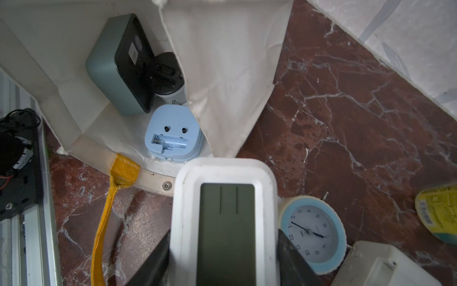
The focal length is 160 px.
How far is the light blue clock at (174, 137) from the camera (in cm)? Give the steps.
Physical size ≈ 9.0 cm
Endpoints: (171, 160), (179, 105)
Size in the image = √((179 - 171)² + (160 - 105)²) = 56 px
Depth = focal length · physical size / size in the image = 160 · 9.0 / 56 = 25.7 cm
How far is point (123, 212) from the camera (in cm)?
26.1
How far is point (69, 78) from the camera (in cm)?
19.3
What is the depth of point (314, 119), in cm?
31.2
